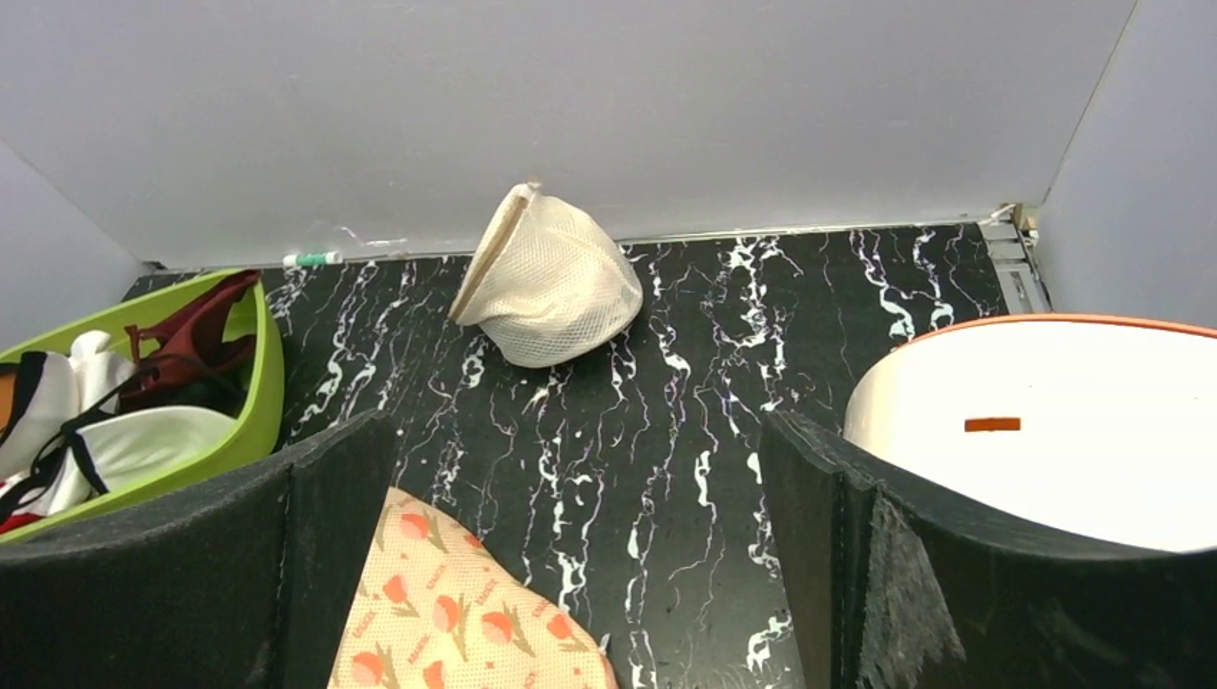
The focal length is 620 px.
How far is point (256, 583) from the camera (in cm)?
8.7
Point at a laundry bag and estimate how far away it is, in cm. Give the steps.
Position in the image: (551, 290)
Opposite edges: (481, 240), (615, 335)
Apparent size = √((615 − 481)² + (335 − 240)²) = 164 px
Real size ≈ 15.4 cm
Depth = focal length × real size ÷ apparent size = 620 × 15.4 ÷ 164 = 58.2 cm
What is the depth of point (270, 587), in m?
0.091
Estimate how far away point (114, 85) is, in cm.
68.0
